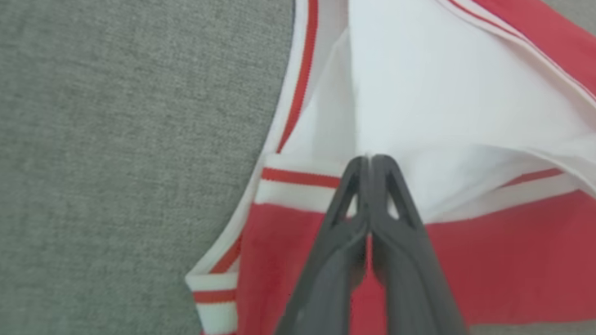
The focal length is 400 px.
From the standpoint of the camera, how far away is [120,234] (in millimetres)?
115

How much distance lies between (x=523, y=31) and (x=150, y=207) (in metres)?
0.19

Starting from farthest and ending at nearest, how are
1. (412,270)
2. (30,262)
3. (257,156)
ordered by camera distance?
(257,156), (30,262), (412,270)

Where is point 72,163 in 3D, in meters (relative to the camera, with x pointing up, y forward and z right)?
(0.001, 0.113, -0.058)

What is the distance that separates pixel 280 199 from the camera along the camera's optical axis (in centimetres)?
12.6

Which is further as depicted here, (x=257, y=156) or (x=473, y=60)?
(x=473, y=60)

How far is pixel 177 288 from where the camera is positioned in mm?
118

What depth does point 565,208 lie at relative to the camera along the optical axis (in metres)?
0.18

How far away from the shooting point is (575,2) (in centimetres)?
23.1

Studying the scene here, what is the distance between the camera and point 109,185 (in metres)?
0.12

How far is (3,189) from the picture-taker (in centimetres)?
10.7

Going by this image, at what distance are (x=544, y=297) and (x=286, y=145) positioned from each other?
0.14m

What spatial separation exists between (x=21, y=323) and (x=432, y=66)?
0.15 m

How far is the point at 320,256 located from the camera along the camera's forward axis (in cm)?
7.5

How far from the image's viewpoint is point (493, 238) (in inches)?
6.34

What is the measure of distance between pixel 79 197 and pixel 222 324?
52 millimetres

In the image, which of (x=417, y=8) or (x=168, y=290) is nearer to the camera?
(x=168, y=290)

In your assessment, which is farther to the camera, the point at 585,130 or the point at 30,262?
the point at 585,130

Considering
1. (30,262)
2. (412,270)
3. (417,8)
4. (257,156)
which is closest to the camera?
(412,270)

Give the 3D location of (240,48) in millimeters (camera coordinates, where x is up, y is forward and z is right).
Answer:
(39, 133, -18)

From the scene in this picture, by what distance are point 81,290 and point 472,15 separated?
0.586ft

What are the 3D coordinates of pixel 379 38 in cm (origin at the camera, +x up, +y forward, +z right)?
(4.9, 14.6, 3.1)

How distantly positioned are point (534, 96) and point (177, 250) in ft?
0.55
